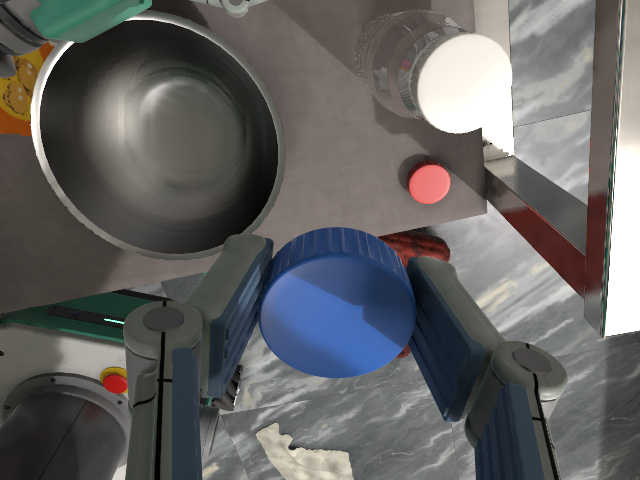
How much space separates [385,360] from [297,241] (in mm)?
42

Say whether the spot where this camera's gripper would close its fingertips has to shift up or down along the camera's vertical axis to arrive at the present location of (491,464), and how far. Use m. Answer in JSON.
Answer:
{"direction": "down", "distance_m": 0.026}

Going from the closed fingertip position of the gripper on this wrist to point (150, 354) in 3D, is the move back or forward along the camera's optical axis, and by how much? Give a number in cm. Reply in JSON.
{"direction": "back", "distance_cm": 4.3}

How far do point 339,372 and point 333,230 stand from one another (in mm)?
41

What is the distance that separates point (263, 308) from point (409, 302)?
0.038 metres

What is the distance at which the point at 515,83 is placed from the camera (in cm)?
82.2

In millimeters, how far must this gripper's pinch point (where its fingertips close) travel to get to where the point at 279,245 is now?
377

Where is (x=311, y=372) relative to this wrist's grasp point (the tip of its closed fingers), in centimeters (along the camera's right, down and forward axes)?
(-0.7, 2.2, 0.2)

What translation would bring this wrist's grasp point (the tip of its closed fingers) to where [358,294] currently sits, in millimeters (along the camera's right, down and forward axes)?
(5, -2, -12)

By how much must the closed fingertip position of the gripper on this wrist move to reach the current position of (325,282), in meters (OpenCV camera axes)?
(-0.003, -0.006, -0.013)

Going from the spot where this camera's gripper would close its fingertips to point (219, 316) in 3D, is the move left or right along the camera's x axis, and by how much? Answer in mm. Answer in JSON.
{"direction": "left", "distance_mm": 26}

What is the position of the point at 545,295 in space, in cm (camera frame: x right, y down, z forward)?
(52.2, 12.8, 102.6)

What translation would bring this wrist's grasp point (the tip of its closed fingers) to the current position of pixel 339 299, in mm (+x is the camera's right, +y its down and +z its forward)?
(0, -1, -11)

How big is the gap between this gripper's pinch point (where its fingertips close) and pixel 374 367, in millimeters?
23

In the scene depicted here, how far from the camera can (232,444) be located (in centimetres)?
123.7

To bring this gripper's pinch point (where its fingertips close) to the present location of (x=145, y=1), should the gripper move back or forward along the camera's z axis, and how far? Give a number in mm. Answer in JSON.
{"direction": "forward", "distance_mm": 112}

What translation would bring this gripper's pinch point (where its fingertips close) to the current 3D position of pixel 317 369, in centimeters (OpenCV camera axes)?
(-0.6, 2.1, 0.1)

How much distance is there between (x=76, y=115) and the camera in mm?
395

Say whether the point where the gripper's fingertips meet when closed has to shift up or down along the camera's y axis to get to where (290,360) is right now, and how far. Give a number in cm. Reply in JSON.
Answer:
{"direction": "down", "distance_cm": 1.8}

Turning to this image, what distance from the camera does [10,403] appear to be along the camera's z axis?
61.9 cm
